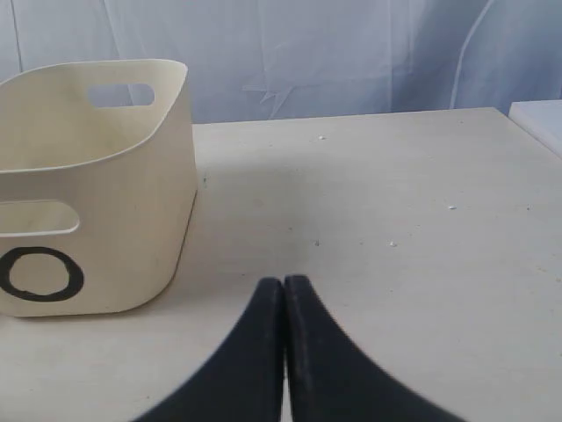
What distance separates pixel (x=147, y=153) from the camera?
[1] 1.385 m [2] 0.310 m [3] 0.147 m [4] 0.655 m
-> 2
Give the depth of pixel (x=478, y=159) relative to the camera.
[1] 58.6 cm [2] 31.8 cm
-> 1
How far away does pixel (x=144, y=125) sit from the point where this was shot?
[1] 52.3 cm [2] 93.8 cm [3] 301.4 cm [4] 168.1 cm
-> 1
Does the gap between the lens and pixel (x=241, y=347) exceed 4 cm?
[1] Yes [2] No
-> 1
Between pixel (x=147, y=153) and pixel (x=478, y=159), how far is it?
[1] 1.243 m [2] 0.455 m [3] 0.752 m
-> 2
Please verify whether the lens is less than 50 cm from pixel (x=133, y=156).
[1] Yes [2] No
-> 1
